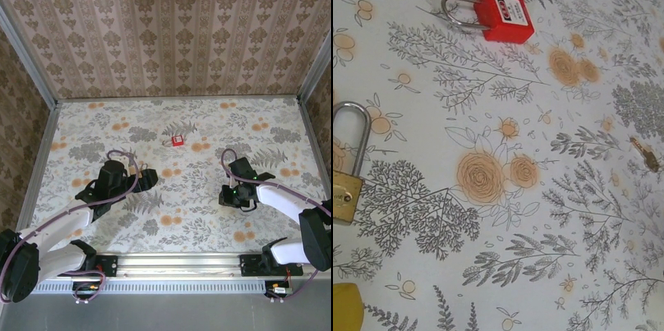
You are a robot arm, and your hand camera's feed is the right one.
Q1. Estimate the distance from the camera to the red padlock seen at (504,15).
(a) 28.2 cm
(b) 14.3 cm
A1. (a) 28.2 cm

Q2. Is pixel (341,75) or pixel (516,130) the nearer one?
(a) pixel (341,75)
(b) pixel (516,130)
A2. (a) pixel (341,75)

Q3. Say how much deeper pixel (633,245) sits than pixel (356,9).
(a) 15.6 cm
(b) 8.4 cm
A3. (b) 8.4 cm

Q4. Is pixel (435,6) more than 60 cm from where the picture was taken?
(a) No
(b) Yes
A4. (a) No

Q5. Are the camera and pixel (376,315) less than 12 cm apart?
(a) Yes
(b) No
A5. (b) No

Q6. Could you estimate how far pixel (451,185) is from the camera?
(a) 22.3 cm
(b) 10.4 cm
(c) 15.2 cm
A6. (a) 22.3 cm

